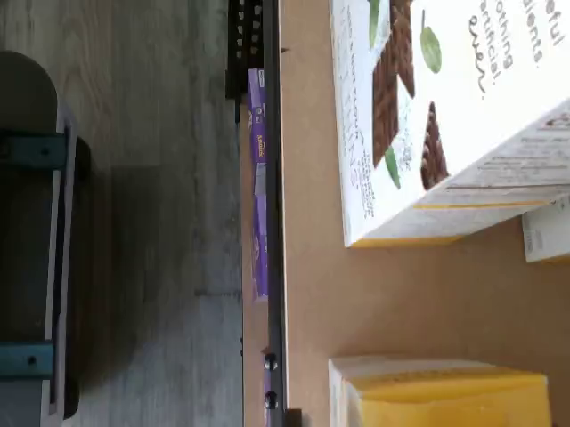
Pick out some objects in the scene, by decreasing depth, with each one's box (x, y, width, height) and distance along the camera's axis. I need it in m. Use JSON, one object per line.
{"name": "purple box", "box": [248, 68, 20, 232], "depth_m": 0.754}
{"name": "gray cart", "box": [0, 52, 90, 375], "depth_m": 0.616}
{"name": "yellow box", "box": [522, 196, 48, 66], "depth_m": 0.254}

